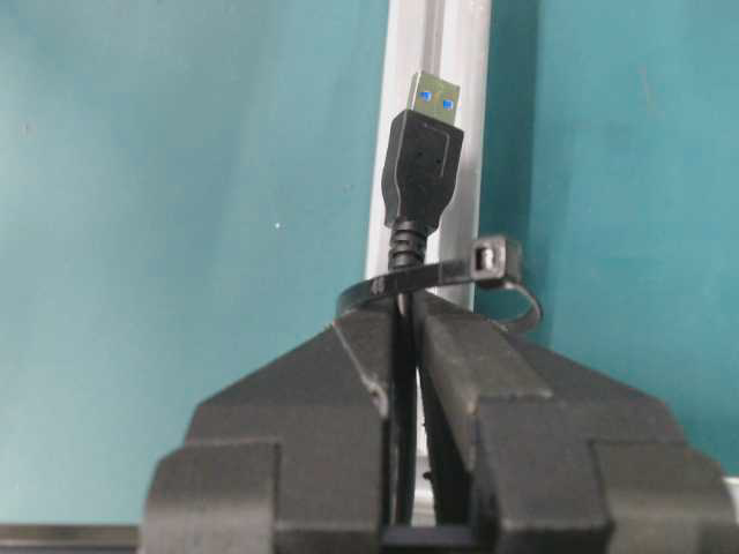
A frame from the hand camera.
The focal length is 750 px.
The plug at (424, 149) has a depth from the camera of 16.2 cm.
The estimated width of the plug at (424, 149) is 1.6 cm.
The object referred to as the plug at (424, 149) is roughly 4.4 cm long.
